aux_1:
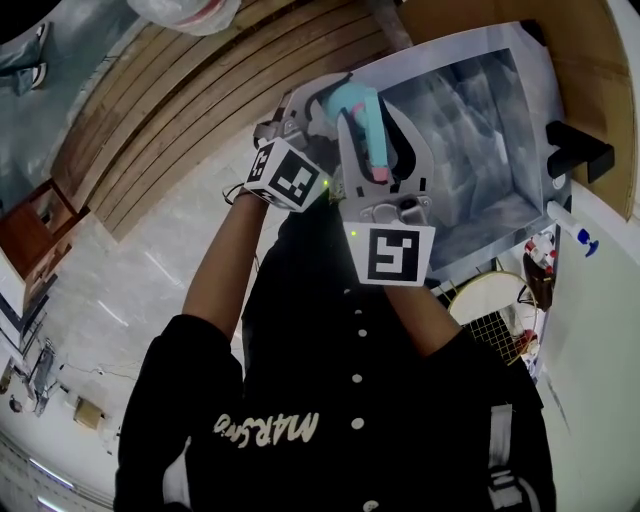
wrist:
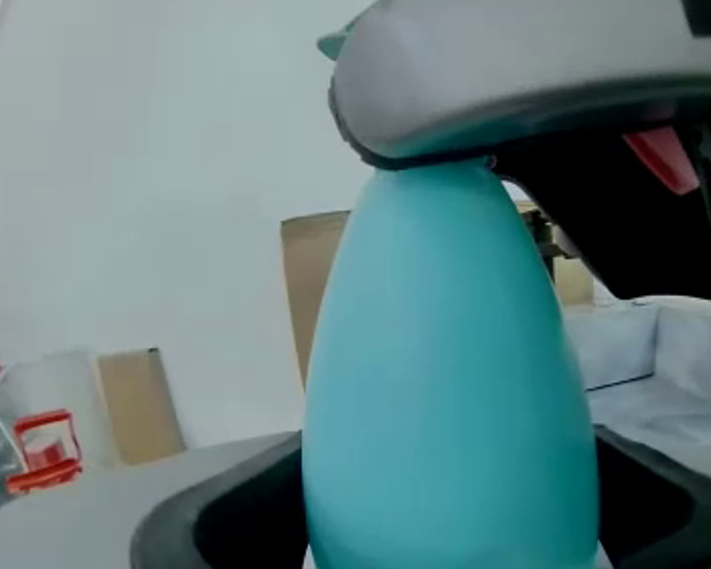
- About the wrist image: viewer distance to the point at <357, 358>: 7 cm.
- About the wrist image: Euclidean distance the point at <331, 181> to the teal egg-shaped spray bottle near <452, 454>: 60 cm.
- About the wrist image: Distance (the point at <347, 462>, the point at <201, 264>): 69 cm.
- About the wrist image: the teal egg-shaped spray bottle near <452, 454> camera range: 6 cm.
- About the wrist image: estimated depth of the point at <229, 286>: 66 cm.
